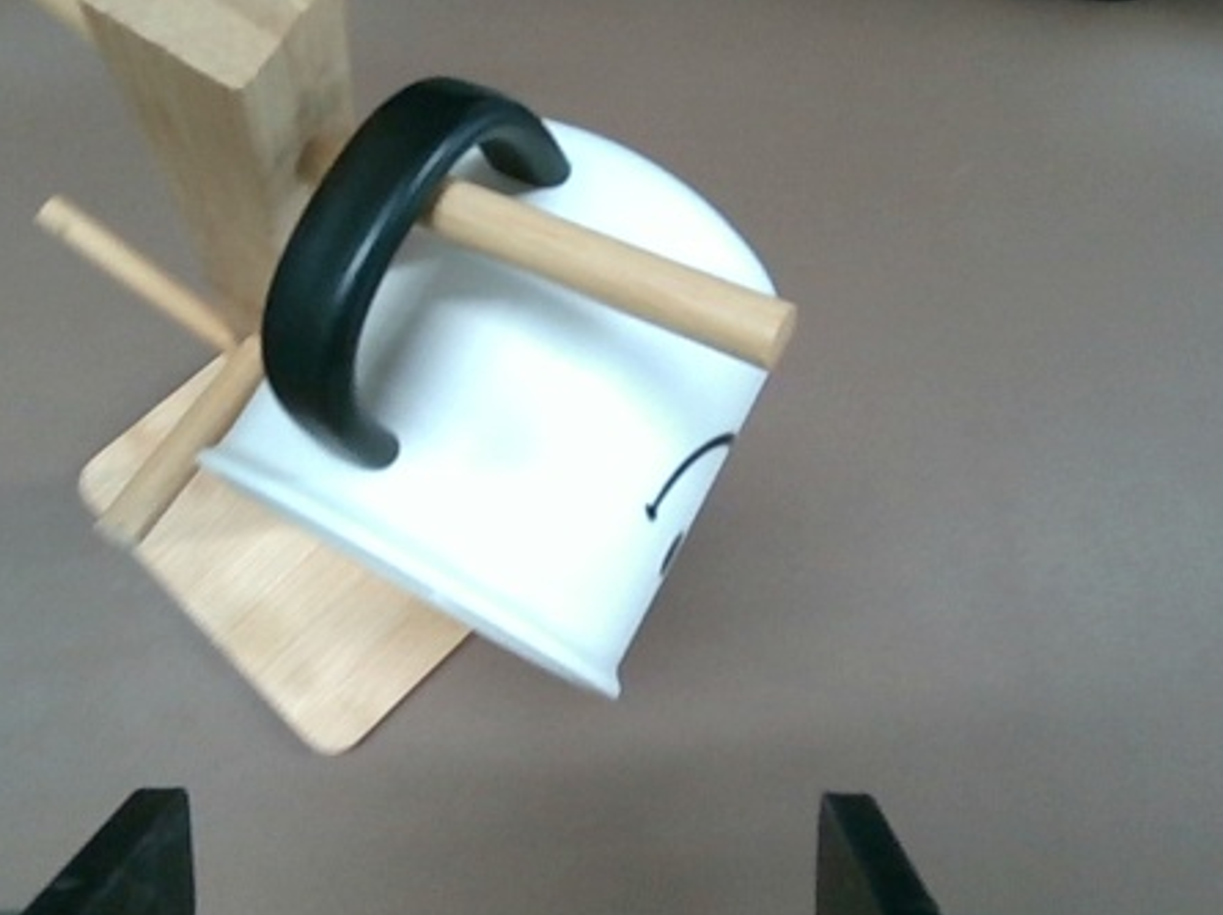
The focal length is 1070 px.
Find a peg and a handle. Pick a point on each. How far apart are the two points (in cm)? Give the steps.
Peg: pixel (592, 270), depth ≈ 14.9 cm
Handle: pixel (358, 259), depth ≈ 14.6 cm
Difference across the image ≈ 3.2 cm
Depth difference = 14.9 - 14.6 = 0.3 cm
Total distance = √(difference across the image² + depth difference²) = √(3.2² + 0.3²) = 3.2 cm
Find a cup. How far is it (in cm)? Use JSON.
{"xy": [509, 452], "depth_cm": 17.9}
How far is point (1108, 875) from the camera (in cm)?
46.9
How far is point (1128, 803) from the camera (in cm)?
47.8
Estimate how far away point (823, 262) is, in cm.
52.2
